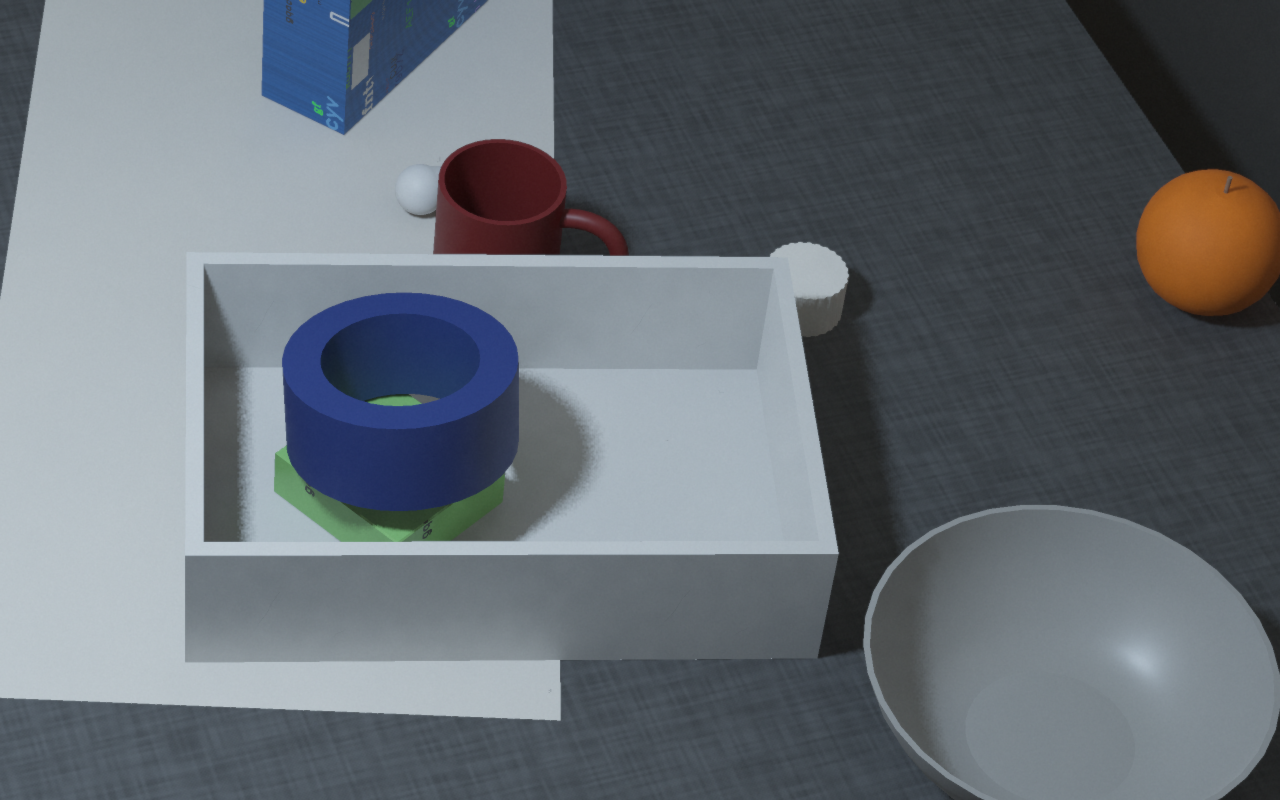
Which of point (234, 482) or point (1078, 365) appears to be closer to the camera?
point (234, 482)

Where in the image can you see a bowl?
(1069, 661)

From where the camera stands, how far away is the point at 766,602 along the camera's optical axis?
1.615 meters

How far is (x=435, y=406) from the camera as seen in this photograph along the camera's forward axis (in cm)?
160.8

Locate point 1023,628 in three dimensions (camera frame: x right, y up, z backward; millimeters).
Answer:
(185, -110, -1658)

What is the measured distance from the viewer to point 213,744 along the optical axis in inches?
62.10

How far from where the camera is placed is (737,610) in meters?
1.617

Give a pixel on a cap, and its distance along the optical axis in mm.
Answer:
(816, 285), 1791 mm

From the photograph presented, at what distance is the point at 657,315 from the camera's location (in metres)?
1.743

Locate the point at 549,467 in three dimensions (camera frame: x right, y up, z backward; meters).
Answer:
(-0.045, -0.034, -1.715)

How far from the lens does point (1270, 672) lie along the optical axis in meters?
1.590

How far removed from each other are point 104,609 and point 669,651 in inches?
10.55

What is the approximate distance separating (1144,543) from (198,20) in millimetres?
635

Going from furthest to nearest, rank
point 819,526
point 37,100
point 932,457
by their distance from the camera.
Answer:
point 37,100 → point 932,457 → point 819,526

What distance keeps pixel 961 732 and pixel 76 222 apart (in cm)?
54.7

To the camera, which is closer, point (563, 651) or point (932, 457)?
point (563, 651)

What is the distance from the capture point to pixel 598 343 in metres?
1.754

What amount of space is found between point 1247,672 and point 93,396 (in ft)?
1.915

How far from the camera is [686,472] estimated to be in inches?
67.78
